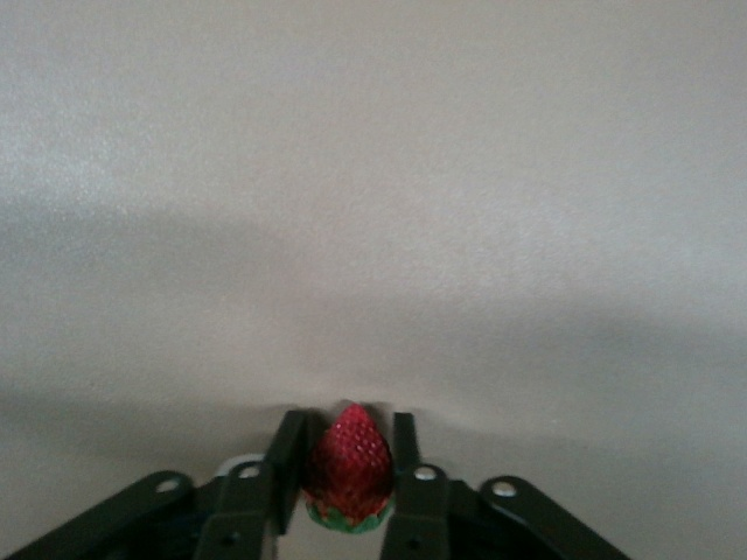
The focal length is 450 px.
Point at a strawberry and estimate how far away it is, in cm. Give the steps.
Position in the image: (348, 467)
Edge pixels: (348, 406), (348, 532)
Apparent size = 532 - 406 = 126 px
Physical size ~ 3.8 cm
Depth = focal length * physical size / apparent size = 450 * 3.8 / 126 = 13.6 cm
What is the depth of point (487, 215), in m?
0.16
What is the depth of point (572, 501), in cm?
17.5
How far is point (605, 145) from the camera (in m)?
0.17
